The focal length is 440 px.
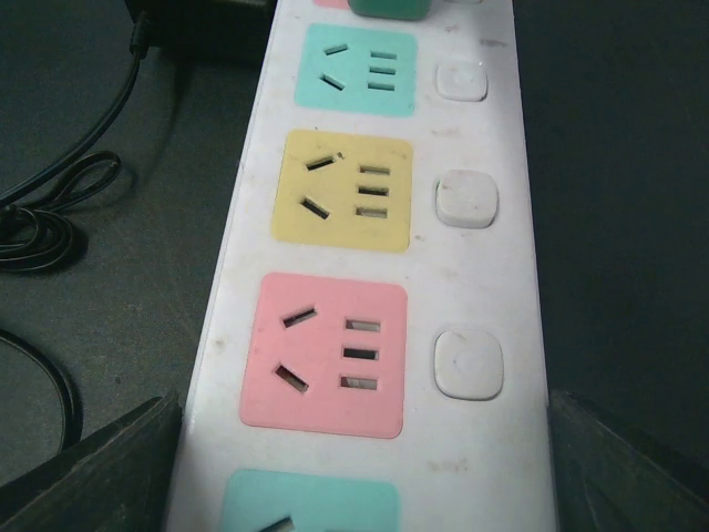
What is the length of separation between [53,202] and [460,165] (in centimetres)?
12.6

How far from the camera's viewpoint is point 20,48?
6.38 inches

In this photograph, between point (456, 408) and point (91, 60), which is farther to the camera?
point (91, 60)

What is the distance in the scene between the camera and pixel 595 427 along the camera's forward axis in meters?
0.076

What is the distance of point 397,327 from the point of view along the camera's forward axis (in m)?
0.095

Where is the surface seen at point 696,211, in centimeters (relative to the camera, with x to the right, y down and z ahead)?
(12.0, -2.0, 14.9)

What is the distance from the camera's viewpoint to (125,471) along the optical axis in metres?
0.072

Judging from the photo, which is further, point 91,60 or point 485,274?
point 91,60

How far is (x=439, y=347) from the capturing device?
3.66 inches

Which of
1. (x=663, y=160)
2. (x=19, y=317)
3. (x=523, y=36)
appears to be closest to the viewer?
(x=19, y=317)

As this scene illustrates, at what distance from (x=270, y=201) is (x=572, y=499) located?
0.293 ft

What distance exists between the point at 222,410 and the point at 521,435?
0.061 m

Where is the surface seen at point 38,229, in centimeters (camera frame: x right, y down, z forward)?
(-9.4, -1.1, 13.0)

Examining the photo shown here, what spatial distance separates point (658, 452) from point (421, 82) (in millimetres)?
103

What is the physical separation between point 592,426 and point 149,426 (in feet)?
0.265

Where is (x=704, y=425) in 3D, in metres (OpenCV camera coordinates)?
(0.100, 0.044, 0.121)

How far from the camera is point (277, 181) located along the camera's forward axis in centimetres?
10.8

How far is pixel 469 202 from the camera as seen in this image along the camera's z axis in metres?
0.107

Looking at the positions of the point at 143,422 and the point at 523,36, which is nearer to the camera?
the point at 143,422

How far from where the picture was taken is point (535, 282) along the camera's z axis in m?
0.103

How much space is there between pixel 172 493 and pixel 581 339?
11.5 cm

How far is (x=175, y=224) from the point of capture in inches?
5.39

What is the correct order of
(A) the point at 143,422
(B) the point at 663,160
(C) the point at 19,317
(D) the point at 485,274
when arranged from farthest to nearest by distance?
(B) the point at 663,160
(C) the point at 19,317
(D) the point at 485,274
(A) the point at 143,422
